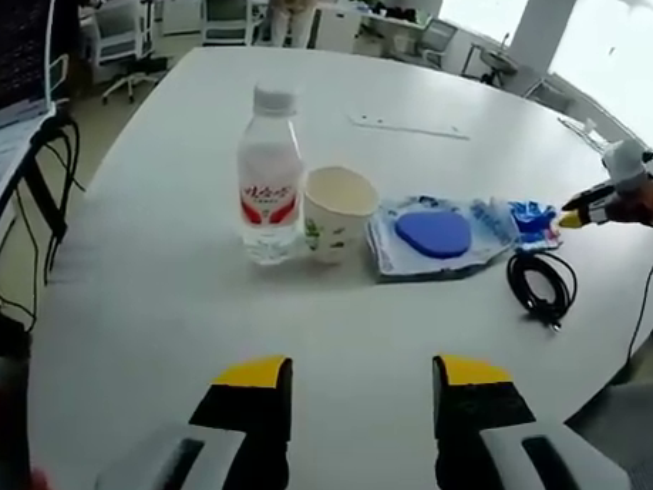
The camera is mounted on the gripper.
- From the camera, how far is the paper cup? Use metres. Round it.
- The paper cup sits about 0.31 metres away.
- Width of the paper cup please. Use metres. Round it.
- About 0.06 metres across.
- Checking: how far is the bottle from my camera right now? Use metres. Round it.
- Maybe 0.21 metres.
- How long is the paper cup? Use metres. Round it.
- It comes to about 0.10 metres.
